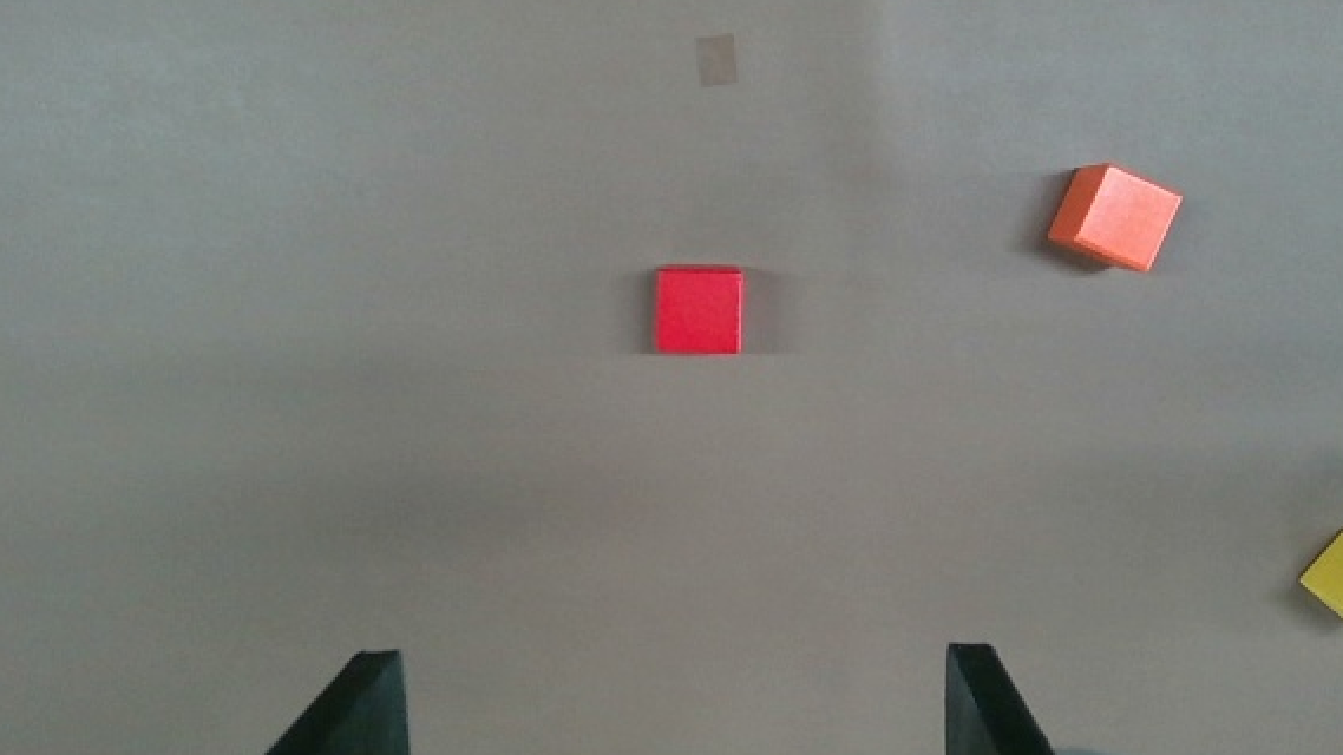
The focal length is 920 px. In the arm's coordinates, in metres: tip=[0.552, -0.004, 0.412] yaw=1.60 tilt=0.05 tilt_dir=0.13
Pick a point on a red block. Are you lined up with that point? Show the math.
Red block: at (697, 298)
Spot straight below the gripper: (718, 339)
Gap right in the image ≈ -0.012 m
Gap up in the image ≈ 0.024 m
Image right, in the arm's axes = (cos(yaw), sin(yaw)) = (cos(1.60), sin(1.60)) = (-0.029, 1.000)
Image up, in the arm's axes = (-sin(yaw), cos(yaw)) = (-1.000, -0.029)
Move = gap right × image right + gap up × image up = -0.012 × (-0.029, 1.000) + 0.024 × (-1.000, -0.029) = (-0.024, -0.013) m
Goal = tip + move = (0.552, -0.004) + (-0.024, -0.013) = (0.528, -0.017) m
Length of the move = √((-0.024)² + (-0.013)²) = 0.027 m
Lined up (within 0.02 m)? 0.027 ≥ 0.02, so no
